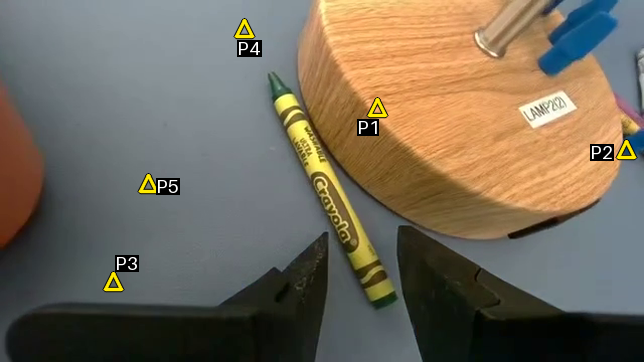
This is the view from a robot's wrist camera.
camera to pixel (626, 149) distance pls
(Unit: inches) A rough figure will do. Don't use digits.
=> Seven inches
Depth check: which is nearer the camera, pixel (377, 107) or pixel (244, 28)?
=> Pixel (377, 107)
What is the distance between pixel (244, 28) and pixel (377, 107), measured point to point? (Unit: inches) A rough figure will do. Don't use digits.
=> Three inches
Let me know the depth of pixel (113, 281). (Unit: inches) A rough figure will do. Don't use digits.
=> Three inches
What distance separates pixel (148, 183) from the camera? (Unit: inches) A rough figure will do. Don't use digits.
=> Four inches
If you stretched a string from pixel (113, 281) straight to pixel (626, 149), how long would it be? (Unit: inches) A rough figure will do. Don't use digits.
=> Ten inches
